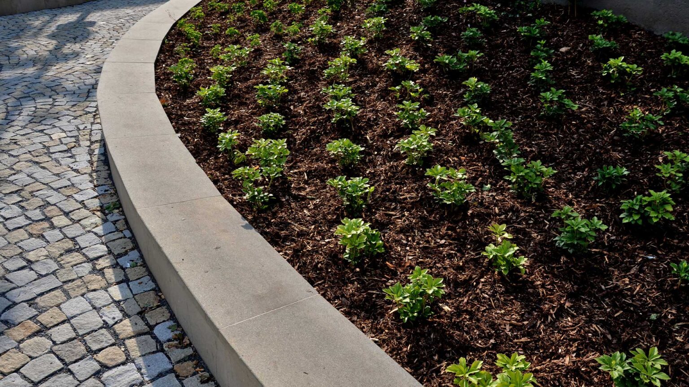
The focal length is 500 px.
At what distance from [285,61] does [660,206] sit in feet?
14.0

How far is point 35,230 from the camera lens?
418 cm

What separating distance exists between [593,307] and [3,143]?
5.87 meters

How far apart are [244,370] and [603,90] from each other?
4.14 meters

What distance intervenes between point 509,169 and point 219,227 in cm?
229

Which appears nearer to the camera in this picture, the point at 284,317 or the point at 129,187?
the point at 284,317

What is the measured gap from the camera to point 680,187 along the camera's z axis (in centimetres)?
362

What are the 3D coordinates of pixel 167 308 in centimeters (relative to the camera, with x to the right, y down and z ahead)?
(-126, 82, 354)

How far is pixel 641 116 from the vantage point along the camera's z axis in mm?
4164

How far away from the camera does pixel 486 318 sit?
3053 mm

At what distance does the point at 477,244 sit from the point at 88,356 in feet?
8.79

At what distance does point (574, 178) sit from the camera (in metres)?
3.93

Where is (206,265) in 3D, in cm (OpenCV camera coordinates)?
(-90, 47, 323)

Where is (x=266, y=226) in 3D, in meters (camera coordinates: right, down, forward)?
(-0.60, 0.26, 3.86)

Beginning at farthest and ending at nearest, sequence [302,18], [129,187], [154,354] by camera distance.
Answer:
1. [302,18]
2. [129,187]
3. [154,354]

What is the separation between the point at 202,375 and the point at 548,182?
2.90 metres

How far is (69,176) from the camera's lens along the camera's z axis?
494 centimetres

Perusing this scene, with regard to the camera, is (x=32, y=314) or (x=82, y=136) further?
(x=82, y=136)

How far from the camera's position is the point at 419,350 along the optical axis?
2891mm

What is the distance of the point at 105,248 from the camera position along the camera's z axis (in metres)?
4.05

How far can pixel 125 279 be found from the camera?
376 cm

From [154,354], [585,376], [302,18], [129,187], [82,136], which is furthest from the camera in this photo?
[302,18]

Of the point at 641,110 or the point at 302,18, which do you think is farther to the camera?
the point at 302,18
